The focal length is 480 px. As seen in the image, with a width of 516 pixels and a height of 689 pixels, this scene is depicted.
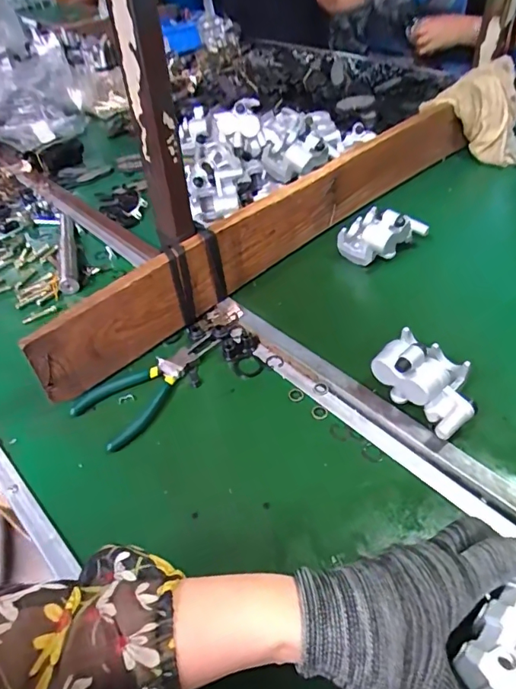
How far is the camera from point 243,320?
21.58 inches

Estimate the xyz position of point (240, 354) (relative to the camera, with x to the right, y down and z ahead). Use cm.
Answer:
(-1.9, 1.1, 52.5)

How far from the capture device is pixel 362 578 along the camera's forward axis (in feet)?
0.86

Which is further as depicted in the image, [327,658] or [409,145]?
[409,145]

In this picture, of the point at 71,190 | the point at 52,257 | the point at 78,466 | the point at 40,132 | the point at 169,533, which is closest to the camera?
the point at 169,533

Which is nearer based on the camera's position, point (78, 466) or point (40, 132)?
point (78, 466)

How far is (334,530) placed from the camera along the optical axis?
0.40 meters

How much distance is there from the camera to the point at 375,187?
2.327ft

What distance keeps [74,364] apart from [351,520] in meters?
0.29

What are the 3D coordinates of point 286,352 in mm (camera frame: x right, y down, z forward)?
(31, 9, 520)

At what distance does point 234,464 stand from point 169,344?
167mm

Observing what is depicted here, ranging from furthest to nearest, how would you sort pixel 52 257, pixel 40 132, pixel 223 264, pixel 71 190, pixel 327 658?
pixel 40 132 > pixel 71 190 > pixel 52 257 > pixel 223 264 > pixel 327 658

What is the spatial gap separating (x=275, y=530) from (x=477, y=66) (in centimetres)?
83.7

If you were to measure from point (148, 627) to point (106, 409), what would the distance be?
0.862 ft

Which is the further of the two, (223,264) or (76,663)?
(223,264)

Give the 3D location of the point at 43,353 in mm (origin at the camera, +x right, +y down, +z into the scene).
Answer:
(-191, 8, 426)

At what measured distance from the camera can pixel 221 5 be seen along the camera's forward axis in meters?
1.34

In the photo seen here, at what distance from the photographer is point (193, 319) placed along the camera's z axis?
549 millimetres

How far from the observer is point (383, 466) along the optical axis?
0.43 meters

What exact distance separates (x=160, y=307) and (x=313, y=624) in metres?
0.35

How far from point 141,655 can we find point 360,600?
0.11 metres

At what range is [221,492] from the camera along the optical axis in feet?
1.36

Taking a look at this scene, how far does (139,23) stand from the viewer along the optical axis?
0.36 metres
